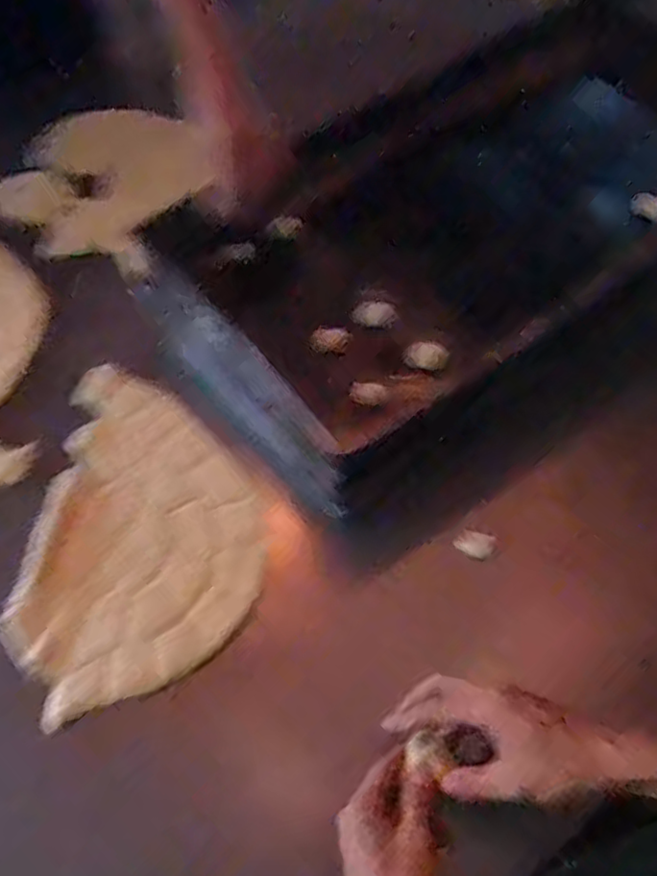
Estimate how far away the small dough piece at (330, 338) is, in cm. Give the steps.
Opposite edges: (309, 339), (350, 339)
Physical size: about 4.1 cm
Apparent size = 350 - 309 = 41 px
Focal length: about 690 px
Distance = focal length * physical size / apparent size = 690 * 4.1 / 41 = 69.0 cm
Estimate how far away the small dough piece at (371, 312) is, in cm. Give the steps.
Opposite edges: (350, 316), (397, 315)
Physical size: about 4.8 cm
Apparent size = sqrt((397 - 350)^2 + (316 - 315)^2) = 47 px
Distance = focal length * physical size / apparent size = 690 * 4.8 / 47 = 70.5 cm
